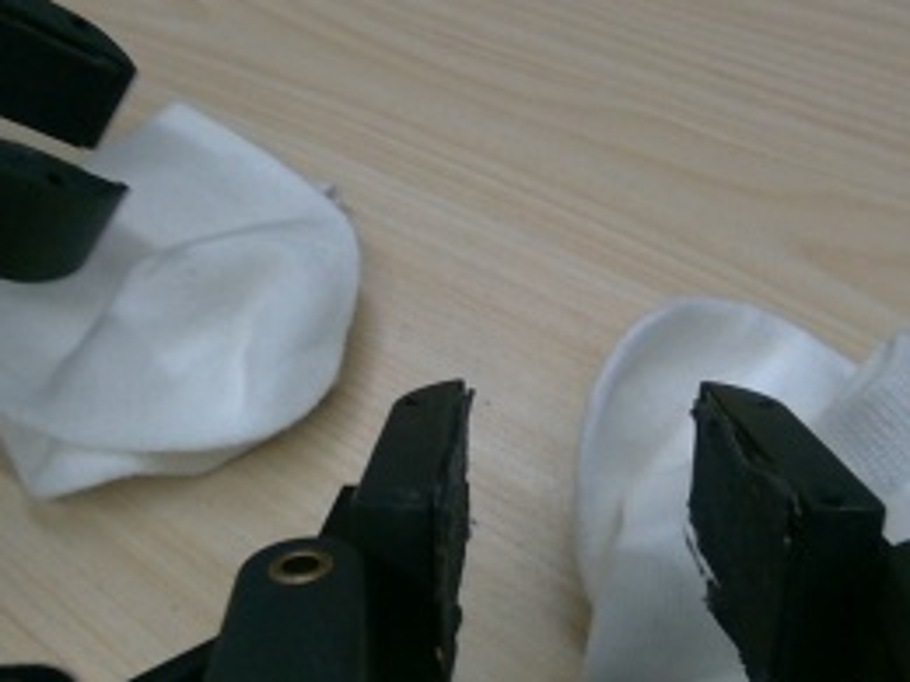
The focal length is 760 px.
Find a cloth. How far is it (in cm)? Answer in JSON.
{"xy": [138, 365], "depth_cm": 15.6}
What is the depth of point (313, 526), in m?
0.145
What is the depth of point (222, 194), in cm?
18.0
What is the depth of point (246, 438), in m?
0.145
